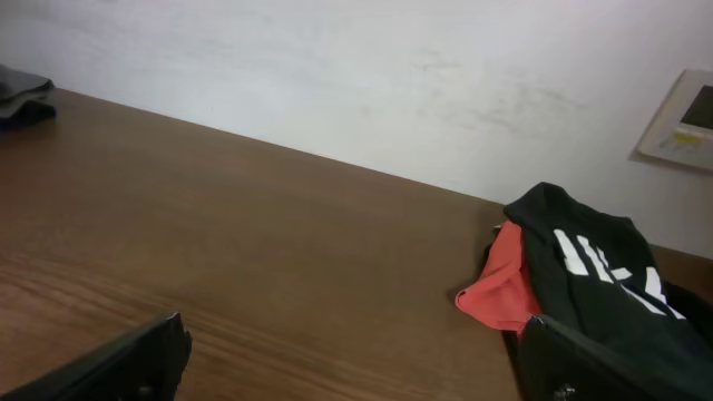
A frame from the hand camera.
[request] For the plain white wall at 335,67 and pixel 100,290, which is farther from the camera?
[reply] the plain white wall at 335,67
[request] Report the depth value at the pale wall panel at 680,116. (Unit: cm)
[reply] roughly 50.2 centimetres
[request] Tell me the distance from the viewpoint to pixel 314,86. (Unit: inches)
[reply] roughly 23.1 inches
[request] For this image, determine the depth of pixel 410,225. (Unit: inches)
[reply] roughly 19.5 inches
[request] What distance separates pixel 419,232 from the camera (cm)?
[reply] roughly 48.5 centimetres
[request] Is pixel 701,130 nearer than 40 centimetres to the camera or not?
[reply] no
